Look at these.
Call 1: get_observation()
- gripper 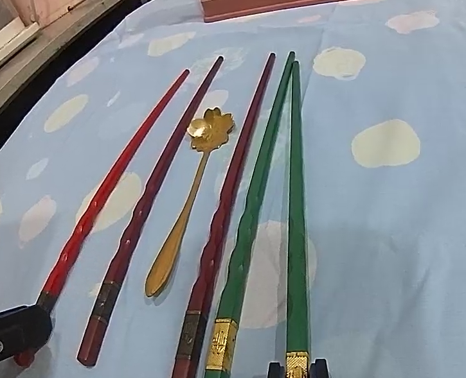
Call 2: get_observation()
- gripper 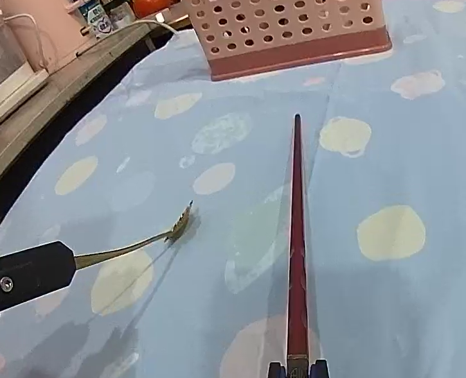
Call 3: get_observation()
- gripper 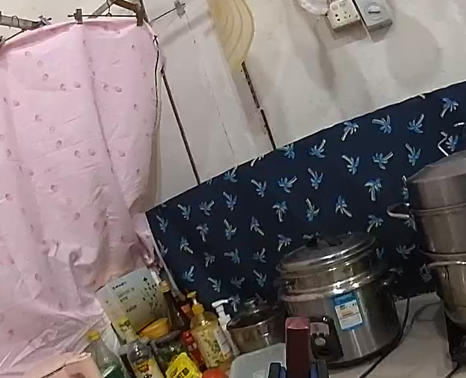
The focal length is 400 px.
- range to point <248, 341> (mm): 1026
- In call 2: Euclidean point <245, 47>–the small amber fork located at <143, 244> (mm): 229
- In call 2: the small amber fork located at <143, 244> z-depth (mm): 245
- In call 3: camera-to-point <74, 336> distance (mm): 931
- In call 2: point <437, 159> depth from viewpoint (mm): 204
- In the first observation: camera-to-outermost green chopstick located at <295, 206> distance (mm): 169
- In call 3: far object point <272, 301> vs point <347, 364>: point <272, 301>
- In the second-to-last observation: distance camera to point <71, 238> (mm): 293
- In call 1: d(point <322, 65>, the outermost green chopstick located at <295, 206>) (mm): 124
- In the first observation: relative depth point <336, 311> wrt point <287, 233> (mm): -32
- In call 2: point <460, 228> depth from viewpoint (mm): 164
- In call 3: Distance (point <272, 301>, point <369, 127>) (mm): 605
